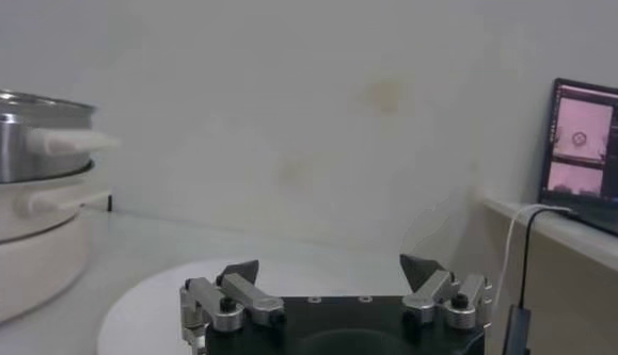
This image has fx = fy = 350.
Give me the range from the camera to the steamer at pixel 25,206. -> 337 mm.
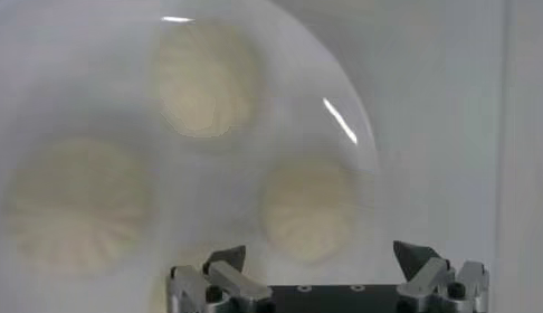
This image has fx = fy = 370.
Give me the range from the camera to the baozi at pixel 307,210. -> 303 mm.
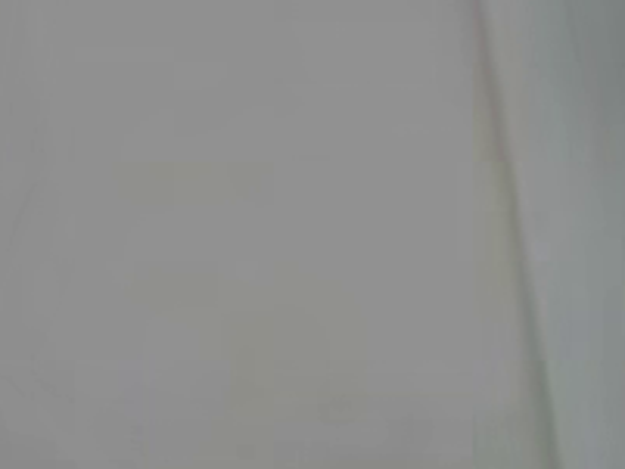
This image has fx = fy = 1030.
Give me the range from the camera to the spot at 561,349. -> 487 mm.
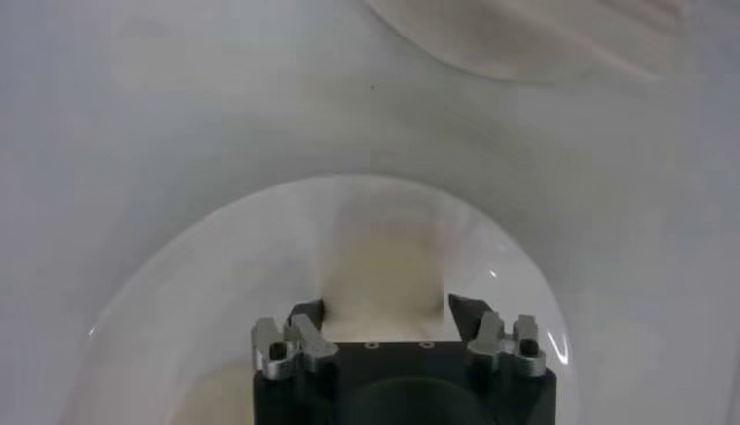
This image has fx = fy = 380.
Give me the range from the camera to the white plate at pixel 174,300. -> 204 mm.
